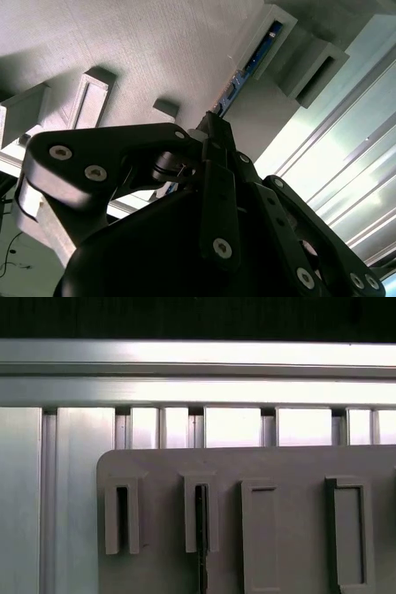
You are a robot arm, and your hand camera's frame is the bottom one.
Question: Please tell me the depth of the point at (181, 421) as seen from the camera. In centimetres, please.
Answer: Roughly 19.2 cm from the viewpoint.

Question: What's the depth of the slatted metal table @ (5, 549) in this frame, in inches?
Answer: It's about 6.9 in away.

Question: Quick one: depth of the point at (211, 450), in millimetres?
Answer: Roughly 184 mm.

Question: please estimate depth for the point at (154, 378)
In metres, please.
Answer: I'd say 0.194 m.

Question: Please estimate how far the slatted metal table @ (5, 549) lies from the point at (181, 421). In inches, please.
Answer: About 4.6 in, straight-line.

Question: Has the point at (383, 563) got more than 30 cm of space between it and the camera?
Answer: no

